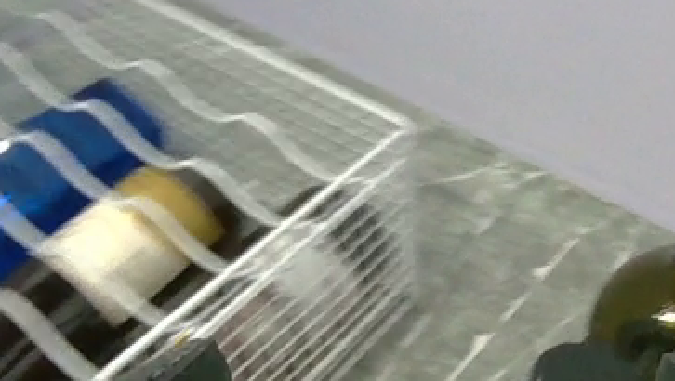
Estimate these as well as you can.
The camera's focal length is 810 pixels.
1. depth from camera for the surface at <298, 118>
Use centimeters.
About 52 centimeters.
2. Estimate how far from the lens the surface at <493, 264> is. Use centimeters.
About 55 centimeters.
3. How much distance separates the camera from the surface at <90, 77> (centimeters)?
About 58 centimeters.
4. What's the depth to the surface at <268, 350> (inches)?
About 17 inches.
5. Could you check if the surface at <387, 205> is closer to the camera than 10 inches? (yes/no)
No.
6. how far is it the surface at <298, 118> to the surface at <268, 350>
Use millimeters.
About 160 millimeters.
